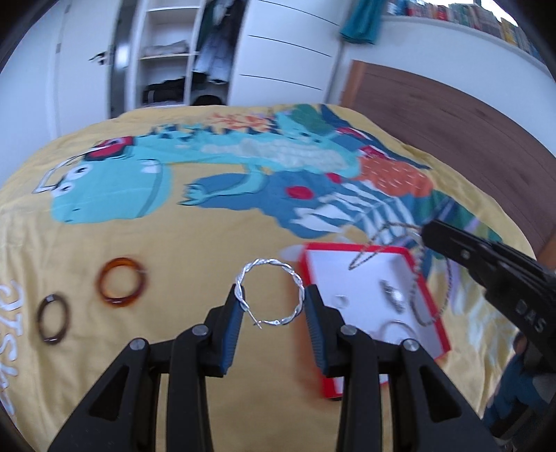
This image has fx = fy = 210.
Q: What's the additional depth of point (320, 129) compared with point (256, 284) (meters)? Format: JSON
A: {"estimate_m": 0.544}
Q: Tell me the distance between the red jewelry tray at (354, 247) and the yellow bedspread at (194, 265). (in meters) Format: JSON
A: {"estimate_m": 0.238}
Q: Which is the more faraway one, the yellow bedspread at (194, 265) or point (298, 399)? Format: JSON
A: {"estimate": "yellow bedspread at (194, 265)"}
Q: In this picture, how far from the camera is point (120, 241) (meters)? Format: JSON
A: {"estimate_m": 0.270}
